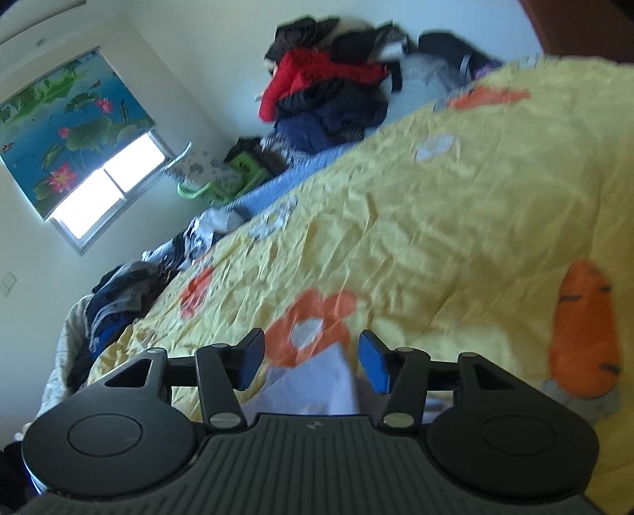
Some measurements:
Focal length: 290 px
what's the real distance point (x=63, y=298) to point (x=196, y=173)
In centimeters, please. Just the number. 131.3
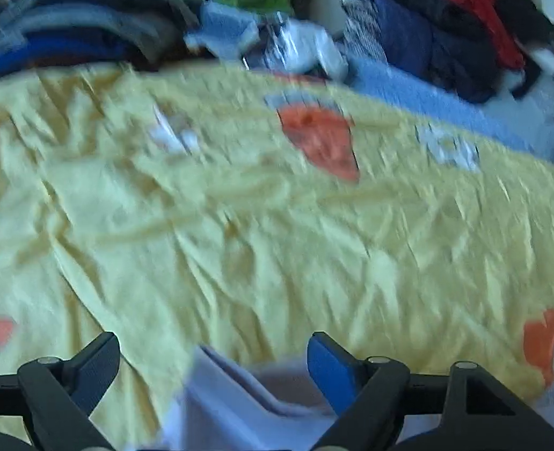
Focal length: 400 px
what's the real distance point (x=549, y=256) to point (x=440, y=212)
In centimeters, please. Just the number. 14.2
